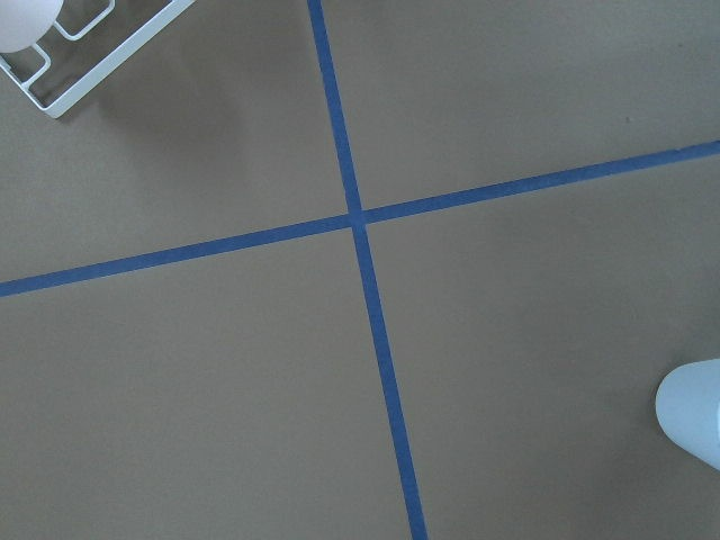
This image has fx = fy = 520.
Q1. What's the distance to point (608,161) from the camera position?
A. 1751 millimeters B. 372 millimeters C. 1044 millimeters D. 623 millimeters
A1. B

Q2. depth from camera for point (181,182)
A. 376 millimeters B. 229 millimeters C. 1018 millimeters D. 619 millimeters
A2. A

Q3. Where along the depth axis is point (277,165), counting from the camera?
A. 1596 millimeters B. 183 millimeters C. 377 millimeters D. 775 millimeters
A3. C

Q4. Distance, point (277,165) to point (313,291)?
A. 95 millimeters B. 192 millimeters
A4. A

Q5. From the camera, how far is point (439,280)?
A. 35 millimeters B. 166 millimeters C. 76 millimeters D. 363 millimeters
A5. D

